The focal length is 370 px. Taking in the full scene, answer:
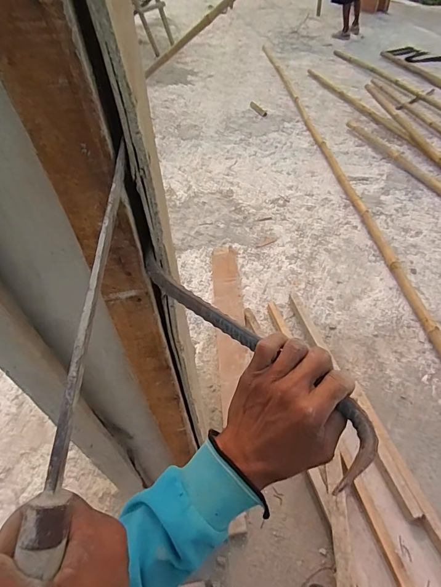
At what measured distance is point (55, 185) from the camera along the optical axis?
0.298 m

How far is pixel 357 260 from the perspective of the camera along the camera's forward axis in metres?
2.239

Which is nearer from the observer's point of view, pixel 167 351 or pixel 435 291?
pixel 167 351

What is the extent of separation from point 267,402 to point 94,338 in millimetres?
304

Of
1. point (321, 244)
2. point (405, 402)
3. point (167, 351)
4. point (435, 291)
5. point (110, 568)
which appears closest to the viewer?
point (110, 568)

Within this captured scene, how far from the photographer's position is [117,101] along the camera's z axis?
272 millimetres

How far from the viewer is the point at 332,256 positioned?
2.266 meters

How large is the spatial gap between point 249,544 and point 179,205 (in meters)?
2.192

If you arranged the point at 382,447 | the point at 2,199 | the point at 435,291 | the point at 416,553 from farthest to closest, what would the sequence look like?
1. the point at 435,291
2. the point at 382,447
3. the point at 416,553
4. the point at 2,199

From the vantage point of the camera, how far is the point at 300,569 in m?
1.239

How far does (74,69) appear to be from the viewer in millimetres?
241

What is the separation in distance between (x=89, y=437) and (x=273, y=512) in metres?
0.969

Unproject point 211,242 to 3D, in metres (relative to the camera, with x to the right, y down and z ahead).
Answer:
(-0.059, -0.334, 2.430)

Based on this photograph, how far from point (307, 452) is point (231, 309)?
1.674 m

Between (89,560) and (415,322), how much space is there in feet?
6.614

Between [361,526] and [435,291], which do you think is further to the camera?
[435,291]

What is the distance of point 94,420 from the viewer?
62.5 centimetres

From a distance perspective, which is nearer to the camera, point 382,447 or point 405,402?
point 382,447

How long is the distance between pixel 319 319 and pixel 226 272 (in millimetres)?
612

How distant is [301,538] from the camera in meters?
1.290

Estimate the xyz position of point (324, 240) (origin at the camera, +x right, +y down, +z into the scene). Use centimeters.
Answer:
(67.2, -33.9, 238.0)

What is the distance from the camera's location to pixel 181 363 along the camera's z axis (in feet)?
1.799

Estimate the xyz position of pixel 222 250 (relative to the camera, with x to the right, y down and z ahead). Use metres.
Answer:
(0.014, -0.268, 2.318)
